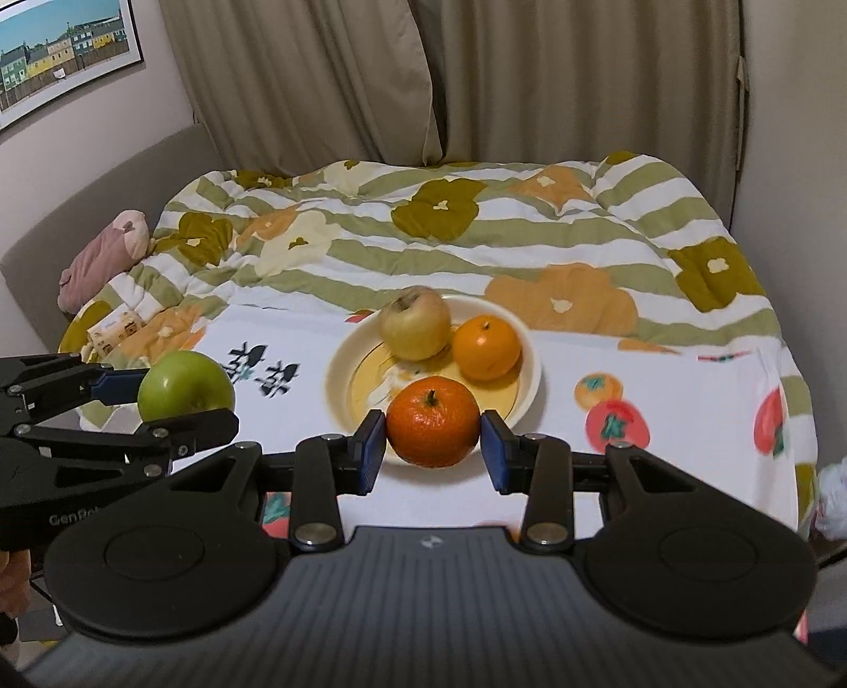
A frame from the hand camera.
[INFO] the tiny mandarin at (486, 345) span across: 5.9 centimetres.
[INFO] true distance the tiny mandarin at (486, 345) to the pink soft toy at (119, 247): 117.3 centimetres.
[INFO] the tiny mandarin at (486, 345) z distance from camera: 34.0 centimetres.
